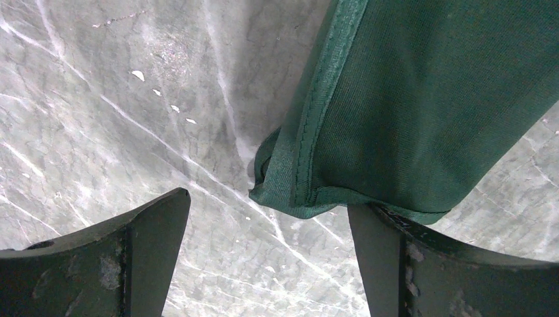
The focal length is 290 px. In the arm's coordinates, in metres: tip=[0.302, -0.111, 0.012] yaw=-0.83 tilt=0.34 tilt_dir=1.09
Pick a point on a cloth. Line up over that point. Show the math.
Cloth: pixel (430, 82)
Spot straight below the gripper: (267, 193)
Gap right in the image ≈ 0.059 m
Gap up in the image ≈ 0.067 m
Image right, in the arm's axes = (cos(yaw), sin(yaw)) = (cos(-0.83), sin(-0.83)) = (0.675, -0.738)
Image up, in the arm's axes = (-sin(yaw), cos(yaw)) = (0.738, 0.675)
Move = gap right × image right + gap up × image up = 0.059 × (0.675, -0.738) + 0.067 × (0.738, 0.675) = (0.089, 0.002) m
New position = tip + move = (0.302, -0.111) + (0.089, 0.002) = (0.391, -0.109) m
Distance to move = √(0.089² + 0.002²) = 0.089 m
Lined up already (within 0.02 m)? 0.089 ≥ 0.02, so no
